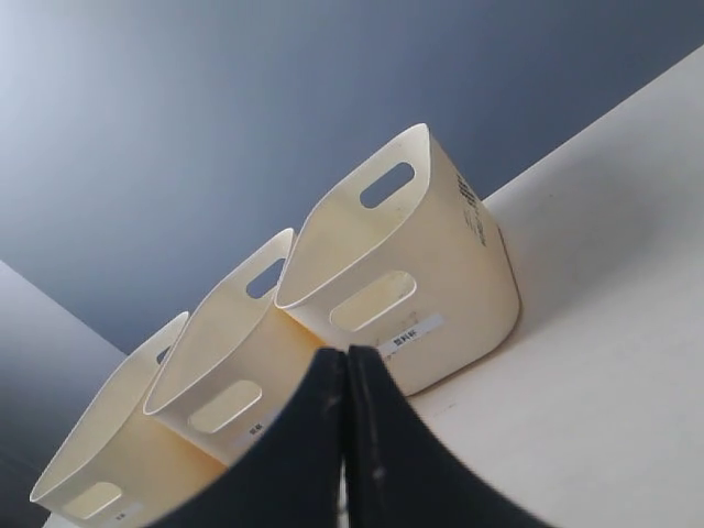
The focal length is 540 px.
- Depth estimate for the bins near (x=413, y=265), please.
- 41.1cm
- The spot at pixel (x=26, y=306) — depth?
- 132.5cm
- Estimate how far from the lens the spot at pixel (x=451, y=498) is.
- 6.5cm
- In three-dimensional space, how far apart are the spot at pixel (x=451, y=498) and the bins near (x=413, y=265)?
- 34.8cm
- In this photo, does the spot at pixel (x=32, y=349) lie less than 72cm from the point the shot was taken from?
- no
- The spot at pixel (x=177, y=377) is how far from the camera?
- 58.5cm
